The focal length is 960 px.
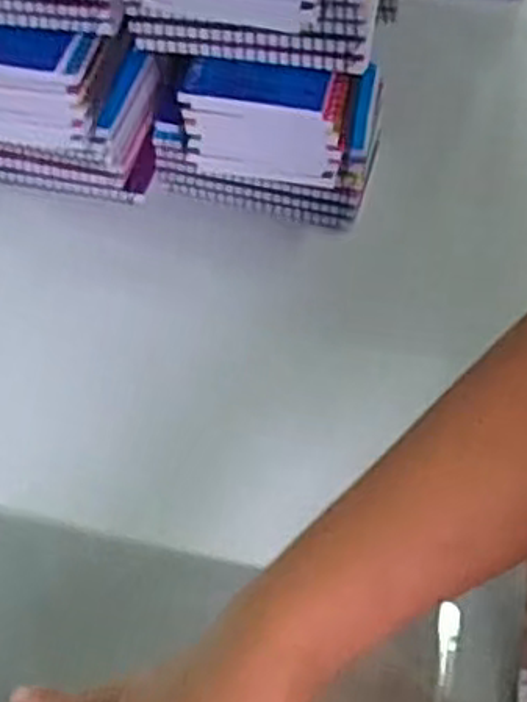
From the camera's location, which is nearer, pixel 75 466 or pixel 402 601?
pixel 402 601

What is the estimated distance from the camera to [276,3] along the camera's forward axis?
17.91 inches

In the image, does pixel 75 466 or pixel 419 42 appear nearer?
pixel 75 466

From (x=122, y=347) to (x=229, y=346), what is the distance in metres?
0.060

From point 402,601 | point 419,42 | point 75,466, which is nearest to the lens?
point 402,601

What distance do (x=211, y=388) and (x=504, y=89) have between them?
340 millimetres

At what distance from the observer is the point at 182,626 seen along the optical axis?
47.6 centimetres

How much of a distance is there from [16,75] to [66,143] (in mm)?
51

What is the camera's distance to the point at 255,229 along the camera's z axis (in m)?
0.612

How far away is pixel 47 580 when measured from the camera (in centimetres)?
48.5

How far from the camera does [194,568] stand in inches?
19.28

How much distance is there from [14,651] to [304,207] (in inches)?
12.04

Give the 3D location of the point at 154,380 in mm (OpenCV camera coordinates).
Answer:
(-60, 15, 538)

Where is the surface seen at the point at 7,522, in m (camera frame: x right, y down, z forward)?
(-0.129, 0.085, 0.497)

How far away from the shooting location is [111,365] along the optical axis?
1.789ft

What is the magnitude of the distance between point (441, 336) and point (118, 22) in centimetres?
26.4

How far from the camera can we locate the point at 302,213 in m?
0.610

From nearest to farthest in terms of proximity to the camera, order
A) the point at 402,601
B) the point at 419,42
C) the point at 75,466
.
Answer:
the point at 402,601
the point at 75,466
the point at 419,42

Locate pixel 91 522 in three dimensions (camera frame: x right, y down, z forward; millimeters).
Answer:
(-87, 86, 502)

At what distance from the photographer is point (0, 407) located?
0.537 m

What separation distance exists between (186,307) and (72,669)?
0.208 meters

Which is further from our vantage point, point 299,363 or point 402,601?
point 299,363

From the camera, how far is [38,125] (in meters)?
0.560
